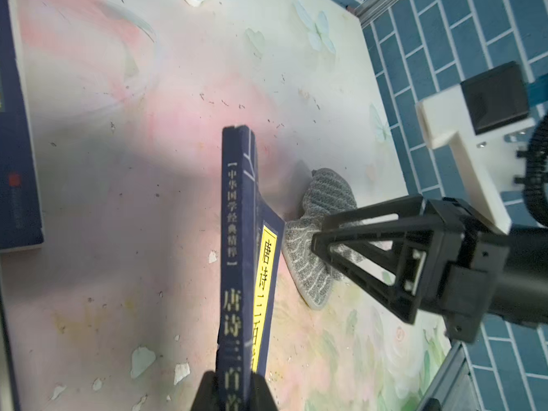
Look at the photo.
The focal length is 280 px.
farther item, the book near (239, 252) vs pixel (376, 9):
pixel (376, 9)
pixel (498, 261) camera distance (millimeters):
186
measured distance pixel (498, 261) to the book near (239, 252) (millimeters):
178
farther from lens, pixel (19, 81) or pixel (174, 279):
pixel (174, 279)
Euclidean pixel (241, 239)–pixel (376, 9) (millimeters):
762
